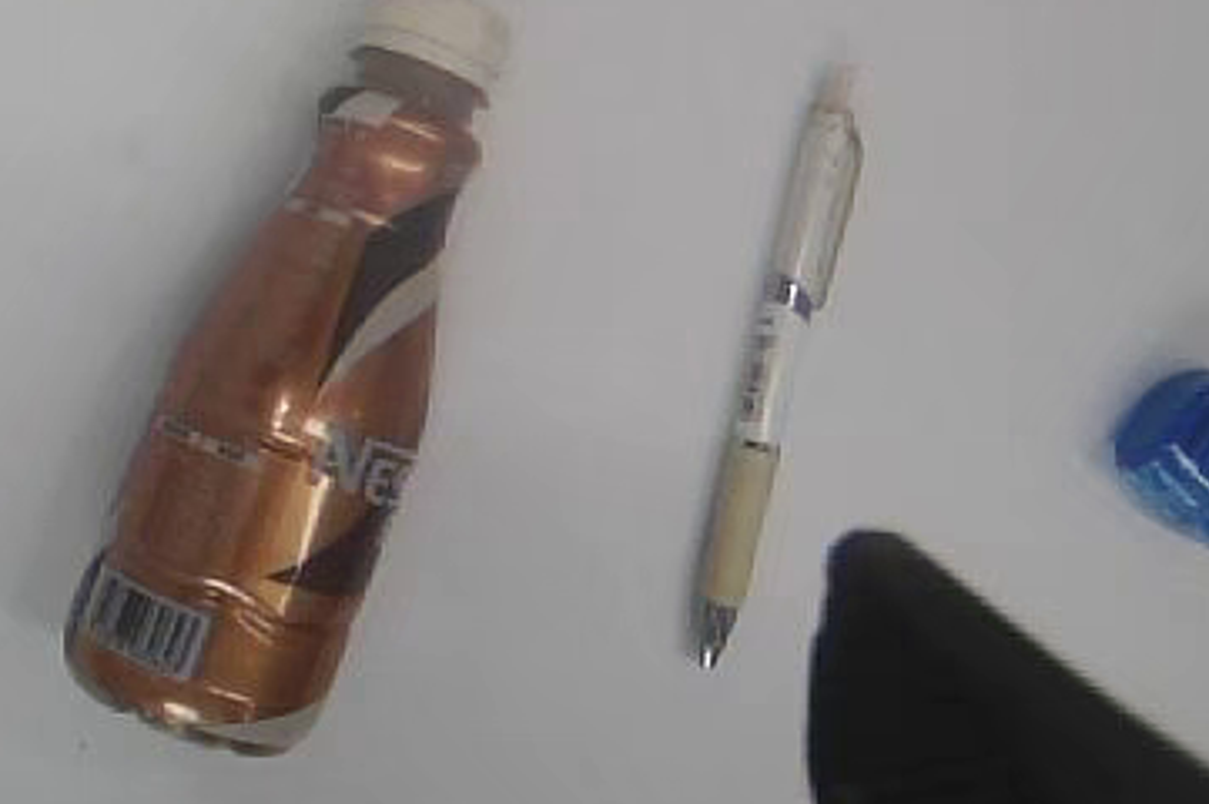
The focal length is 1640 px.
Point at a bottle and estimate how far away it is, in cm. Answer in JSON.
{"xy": [212, 611], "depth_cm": 32.9}
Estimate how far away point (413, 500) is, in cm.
39.2
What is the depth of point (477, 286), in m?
0.395
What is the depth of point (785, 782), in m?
0.405
